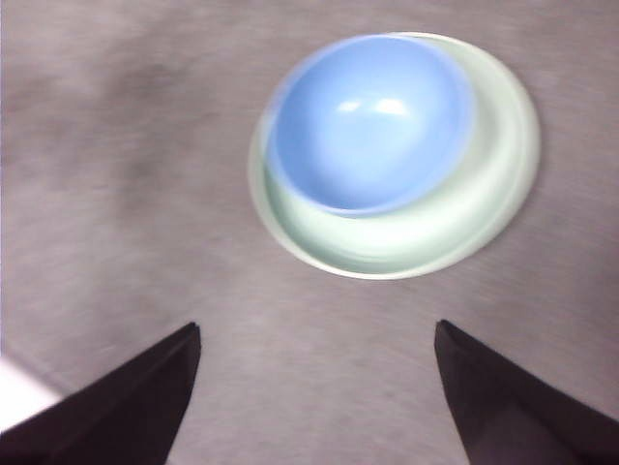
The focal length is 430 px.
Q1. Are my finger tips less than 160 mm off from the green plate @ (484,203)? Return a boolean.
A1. false

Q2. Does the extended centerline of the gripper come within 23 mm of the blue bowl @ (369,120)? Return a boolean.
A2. false

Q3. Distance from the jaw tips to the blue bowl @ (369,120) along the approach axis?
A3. about 266 mm

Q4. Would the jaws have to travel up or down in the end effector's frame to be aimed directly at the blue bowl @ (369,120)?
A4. up

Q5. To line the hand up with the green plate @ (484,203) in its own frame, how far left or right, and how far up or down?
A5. right 117 mm / down 22 mm

